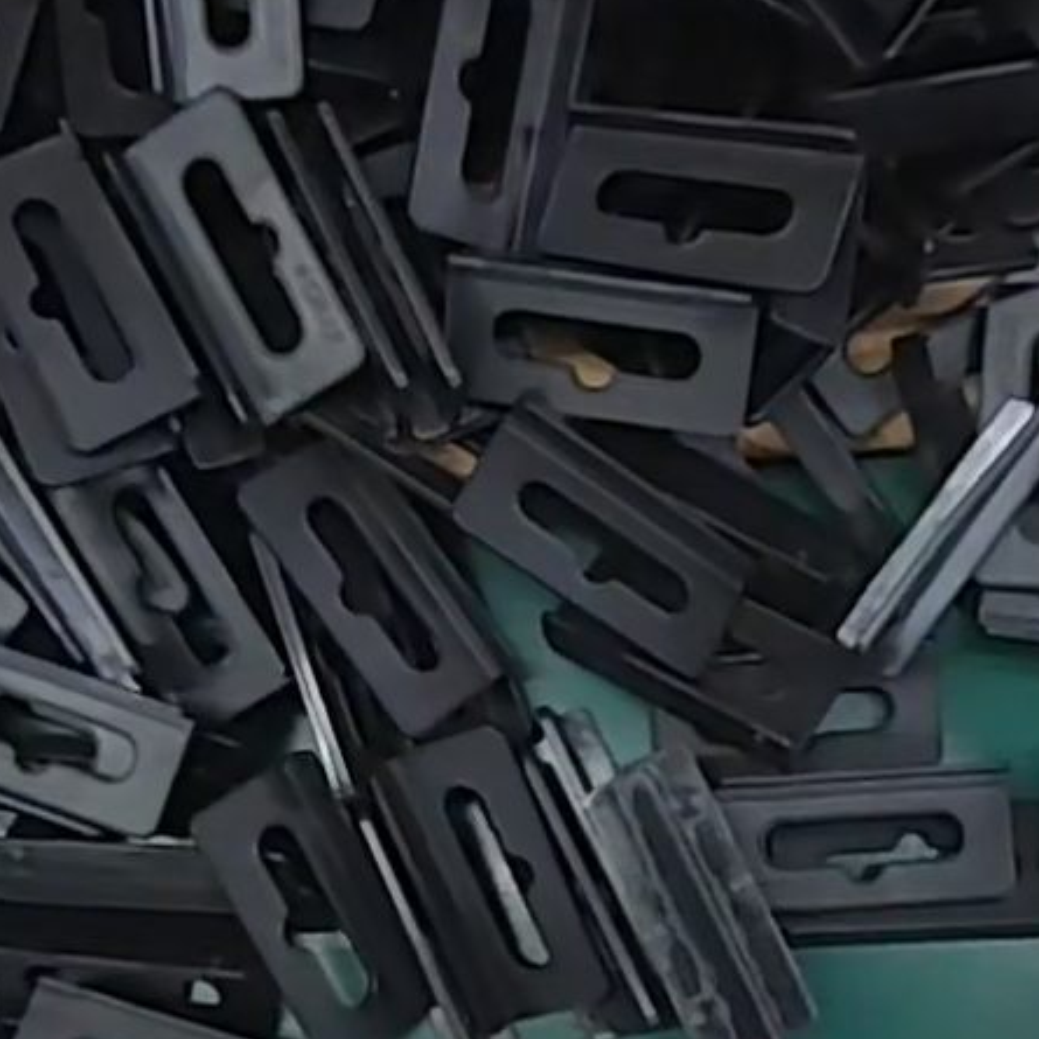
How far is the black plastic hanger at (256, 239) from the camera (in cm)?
22.7
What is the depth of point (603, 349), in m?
0.223
